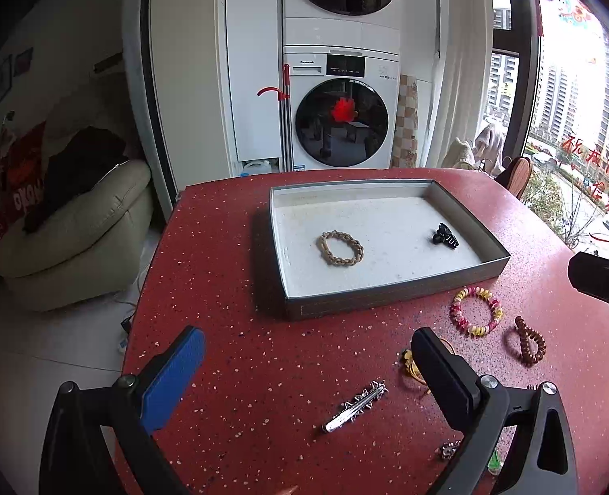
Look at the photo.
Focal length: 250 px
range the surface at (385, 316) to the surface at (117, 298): 1165 mm
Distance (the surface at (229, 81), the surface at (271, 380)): 1240 mm
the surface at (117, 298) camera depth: 895 mm
